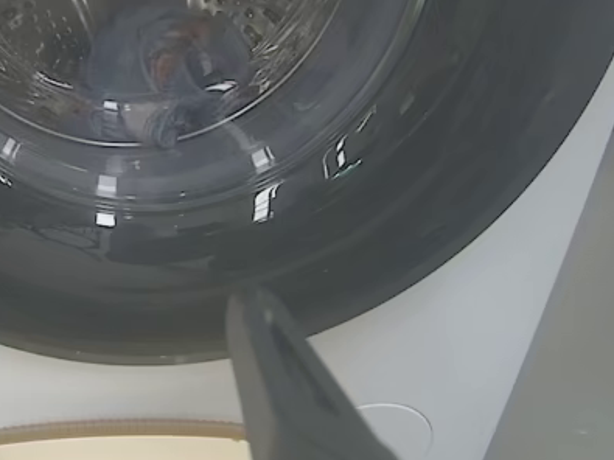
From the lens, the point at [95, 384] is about 50.1 cm away.
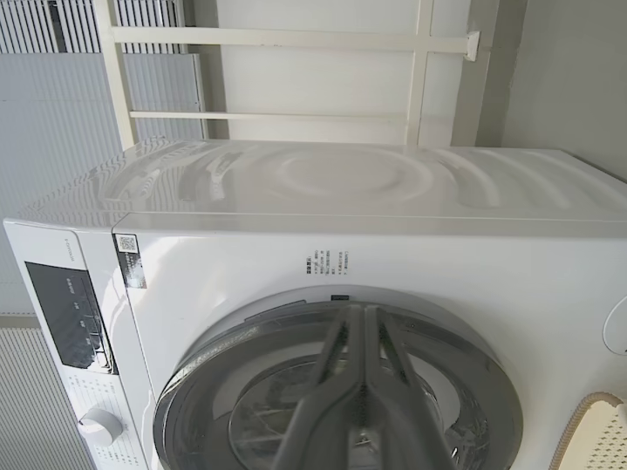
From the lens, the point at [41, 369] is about 159.4 cm away.
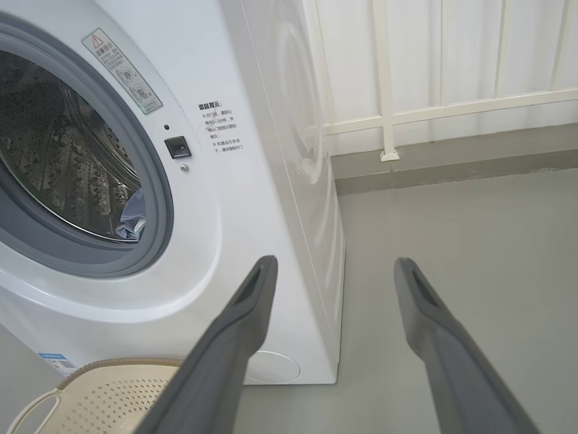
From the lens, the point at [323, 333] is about 41.6 cm away.
